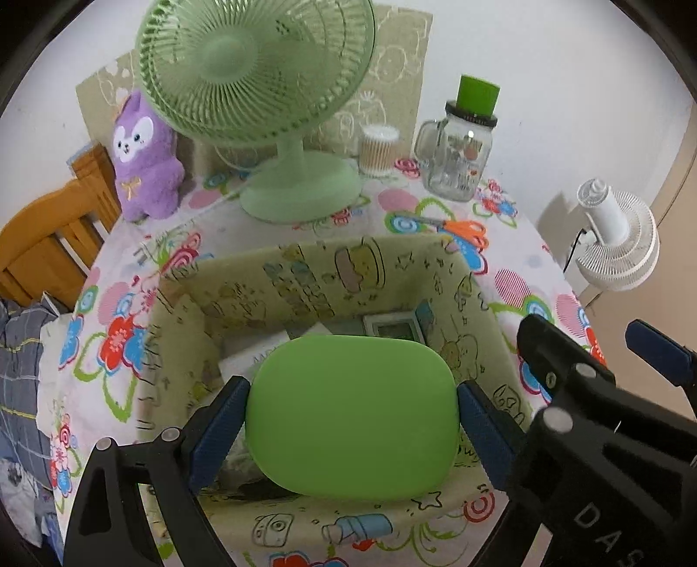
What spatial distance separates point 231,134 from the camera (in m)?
0.190

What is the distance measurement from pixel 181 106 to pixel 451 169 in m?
0.329

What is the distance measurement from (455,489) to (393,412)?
47 millimetres

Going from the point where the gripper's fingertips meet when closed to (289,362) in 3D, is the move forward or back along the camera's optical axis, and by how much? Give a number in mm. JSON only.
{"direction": "back", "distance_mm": 20}

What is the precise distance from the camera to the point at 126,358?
20.2cm

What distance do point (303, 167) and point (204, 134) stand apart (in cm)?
15.4

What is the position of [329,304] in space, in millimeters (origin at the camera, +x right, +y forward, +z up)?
(-16, 195, 0)

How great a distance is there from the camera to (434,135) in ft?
0.995

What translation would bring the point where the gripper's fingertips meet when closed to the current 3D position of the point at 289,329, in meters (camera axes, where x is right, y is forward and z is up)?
(-0.050, 0.081, 0.015)

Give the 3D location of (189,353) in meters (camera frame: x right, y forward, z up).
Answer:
(-0.106, 0.151, -0.032)

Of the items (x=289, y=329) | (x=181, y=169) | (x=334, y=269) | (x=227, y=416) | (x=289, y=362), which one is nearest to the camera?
(x=227, y=416)

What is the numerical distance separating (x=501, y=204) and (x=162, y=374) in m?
0.472

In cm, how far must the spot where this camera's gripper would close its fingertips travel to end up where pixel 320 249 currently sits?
7.5

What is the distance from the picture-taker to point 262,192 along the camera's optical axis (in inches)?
12.52

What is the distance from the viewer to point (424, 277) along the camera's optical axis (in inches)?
7.53

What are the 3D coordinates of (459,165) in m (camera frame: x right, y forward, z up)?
(0.144, 0.302, 0.187)

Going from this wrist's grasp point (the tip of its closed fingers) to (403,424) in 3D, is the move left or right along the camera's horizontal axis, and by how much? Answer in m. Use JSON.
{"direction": "right", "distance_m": 0.021}

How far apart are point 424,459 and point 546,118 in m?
0.638

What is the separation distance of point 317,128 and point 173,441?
0.450 metres

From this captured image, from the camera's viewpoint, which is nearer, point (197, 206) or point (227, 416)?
point (227, 416)

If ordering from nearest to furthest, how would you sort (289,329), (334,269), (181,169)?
(334,269) → (289,329) → (181,169)

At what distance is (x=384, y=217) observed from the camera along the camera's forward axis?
32.2 centimetres

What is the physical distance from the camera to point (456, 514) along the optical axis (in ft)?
0.488

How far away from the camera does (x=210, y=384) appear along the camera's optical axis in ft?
0.564

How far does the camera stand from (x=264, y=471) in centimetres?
8.8

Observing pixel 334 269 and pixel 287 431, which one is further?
pixel 334 269

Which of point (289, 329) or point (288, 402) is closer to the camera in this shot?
point (288, 402)
